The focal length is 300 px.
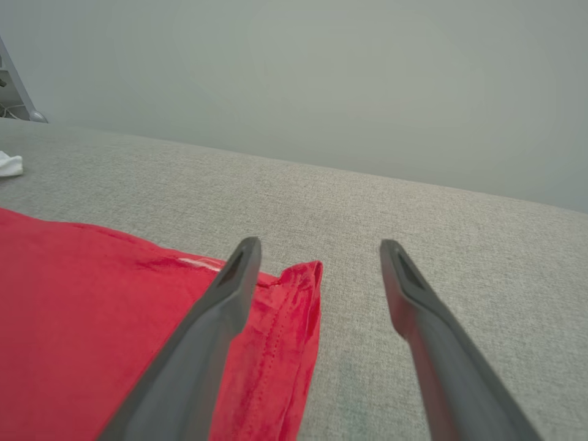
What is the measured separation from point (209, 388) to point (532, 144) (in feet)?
1.668

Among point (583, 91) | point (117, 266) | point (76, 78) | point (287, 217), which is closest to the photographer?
point (117, 266)

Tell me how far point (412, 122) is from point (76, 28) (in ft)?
1.970

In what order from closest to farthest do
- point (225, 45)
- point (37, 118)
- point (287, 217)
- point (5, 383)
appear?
point (5, 383) < point (287, 217) < point (225, 45) < point (37, 118)

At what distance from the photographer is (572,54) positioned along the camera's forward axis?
12.88 inches

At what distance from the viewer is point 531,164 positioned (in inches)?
16.49

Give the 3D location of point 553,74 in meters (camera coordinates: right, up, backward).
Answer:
(0.320, 0.181, -0.346)

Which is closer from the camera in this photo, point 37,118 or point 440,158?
point 440,158

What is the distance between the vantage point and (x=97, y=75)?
579 millimetres

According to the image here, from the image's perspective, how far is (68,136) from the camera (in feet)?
1.134

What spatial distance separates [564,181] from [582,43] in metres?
0.191

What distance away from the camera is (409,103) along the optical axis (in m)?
0.425

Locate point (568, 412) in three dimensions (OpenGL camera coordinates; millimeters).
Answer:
(133, -94, -134)

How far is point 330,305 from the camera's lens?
0.177 metres

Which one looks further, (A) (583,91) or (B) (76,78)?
(B) (76,78)

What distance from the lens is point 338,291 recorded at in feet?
0.603

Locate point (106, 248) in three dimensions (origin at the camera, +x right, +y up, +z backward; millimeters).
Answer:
(-121, -18, -199)

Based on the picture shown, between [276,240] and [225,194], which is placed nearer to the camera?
[276,240]

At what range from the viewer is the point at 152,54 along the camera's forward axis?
51.2 cm

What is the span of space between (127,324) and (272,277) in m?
0.081

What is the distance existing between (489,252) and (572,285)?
0.190 ft

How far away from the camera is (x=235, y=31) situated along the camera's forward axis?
44.2 cm

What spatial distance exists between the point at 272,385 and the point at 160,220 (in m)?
0.149
